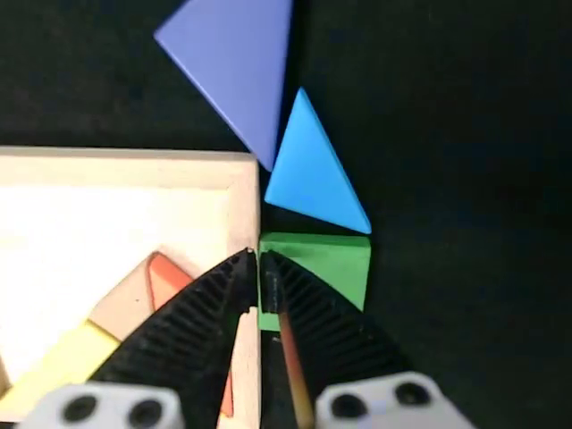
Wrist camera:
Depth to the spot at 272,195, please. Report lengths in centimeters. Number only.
12.4

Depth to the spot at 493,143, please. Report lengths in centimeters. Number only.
12.1

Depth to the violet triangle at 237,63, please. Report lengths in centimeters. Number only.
10.6

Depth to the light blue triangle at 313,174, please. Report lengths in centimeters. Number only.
12.0

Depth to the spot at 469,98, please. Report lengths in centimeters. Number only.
11.6

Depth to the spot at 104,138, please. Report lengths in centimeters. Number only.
12.6

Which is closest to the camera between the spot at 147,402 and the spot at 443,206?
spot at 147,402

